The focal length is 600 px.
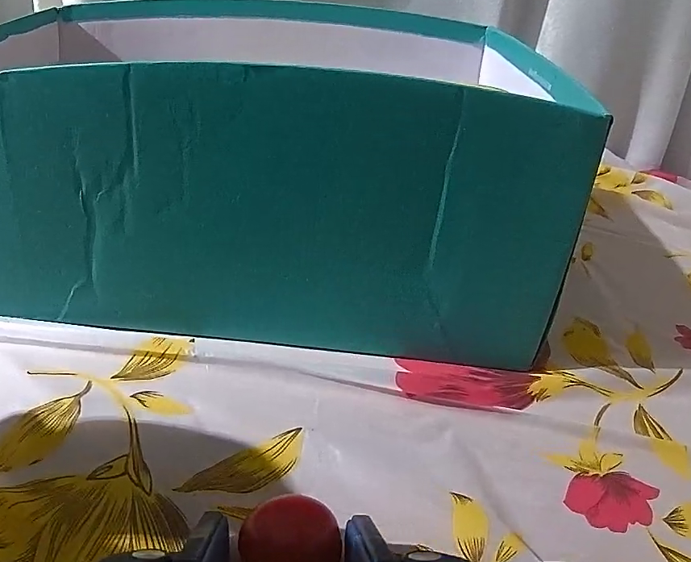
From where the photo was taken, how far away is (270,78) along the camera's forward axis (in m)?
0.176

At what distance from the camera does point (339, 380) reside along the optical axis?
219 mm

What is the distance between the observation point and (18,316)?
0.227m

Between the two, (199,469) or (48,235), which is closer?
(199,469)

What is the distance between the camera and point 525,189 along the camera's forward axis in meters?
0.196

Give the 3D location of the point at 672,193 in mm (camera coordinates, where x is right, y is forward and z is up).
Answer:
(264, 435, 80)

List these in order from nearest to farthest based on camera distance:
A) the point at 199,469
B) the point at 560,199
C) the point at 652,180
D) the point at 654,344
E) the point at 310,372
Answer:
the point at 199,469
the point at 560,199
the point at 310,372
the point at 654,344
the point at 652,180

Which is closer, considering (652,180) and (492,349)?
(492,349)

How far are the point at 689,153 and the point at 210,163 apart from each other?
0.514m

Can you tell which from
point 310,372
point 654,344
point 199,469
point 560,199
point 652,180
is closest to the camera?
point 199,469

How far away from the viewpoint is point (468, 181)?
195mm

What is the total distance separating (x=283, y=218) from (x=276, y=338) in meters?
0.052

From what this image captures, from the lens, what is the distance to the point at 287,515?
12.9 cm

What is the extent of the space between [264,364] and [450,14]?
0.396 metres

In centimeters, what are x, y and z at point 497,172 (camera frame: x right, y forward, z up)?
(5.0, 19.3, 3.7)

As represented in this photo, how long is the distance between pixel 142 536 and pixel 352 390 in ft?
0.304

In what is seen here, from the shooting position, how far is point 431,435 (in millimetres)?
201

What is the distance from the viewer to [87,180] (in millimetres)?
193

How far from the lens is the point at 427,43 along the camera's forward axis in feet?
1.178

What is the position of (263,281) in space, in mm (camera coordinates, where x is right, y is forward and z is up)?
(-30, 217, 0)

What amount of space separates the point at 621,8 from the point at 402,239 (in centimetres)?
40.0

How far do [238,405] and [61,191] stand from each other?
99mm
